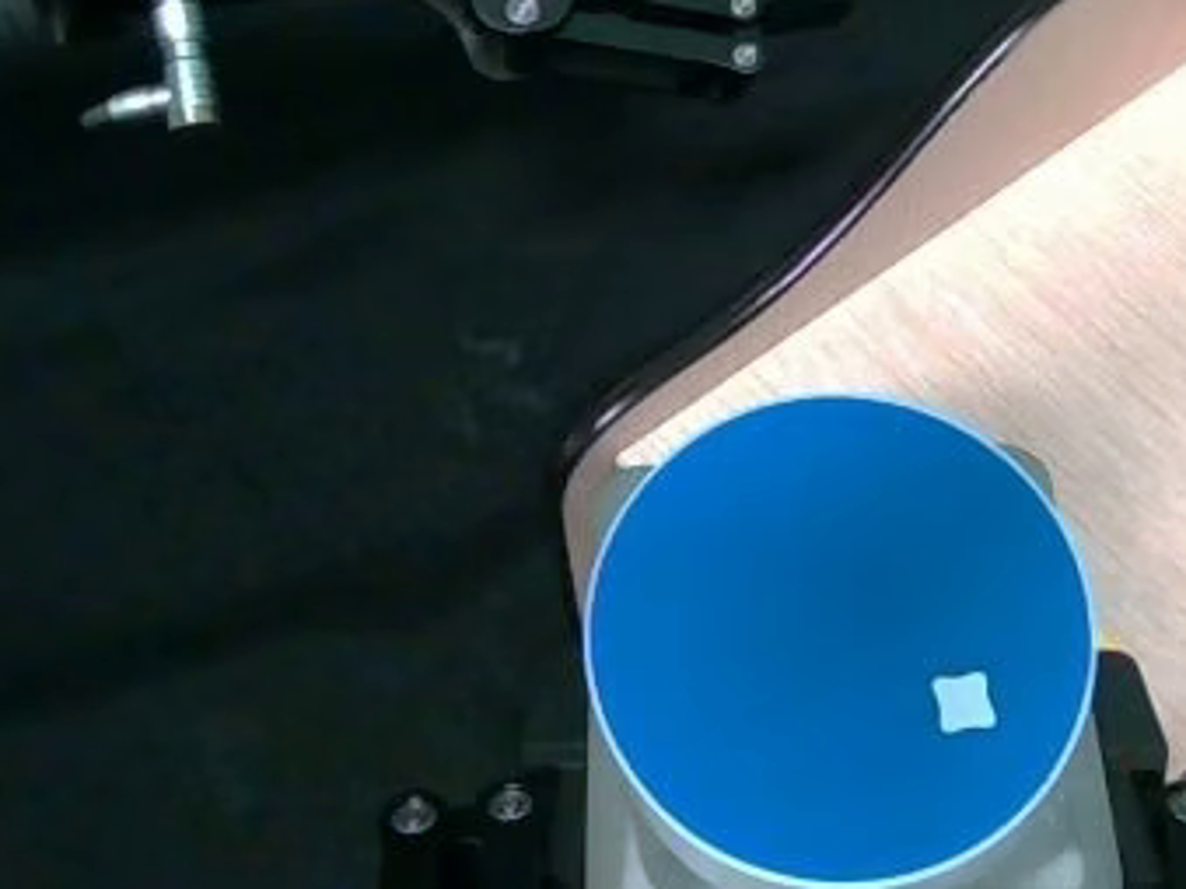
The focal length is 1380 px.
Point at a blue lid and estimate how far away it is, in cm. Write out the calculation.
Position in the image: (841, 614)
Endpoints: (589, 642), (1093, 642)
Size in the image = 1093 − 589 = 504 px
Physical size ≈ 4.5 cm
Depth = focal length × physical size / size in the image = 1380 × 4.5 / 504 = 12.3 cm
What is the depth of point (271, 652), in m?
0.302
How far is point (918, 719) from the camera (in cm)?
12.0
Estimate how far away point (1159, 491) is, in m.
0.247
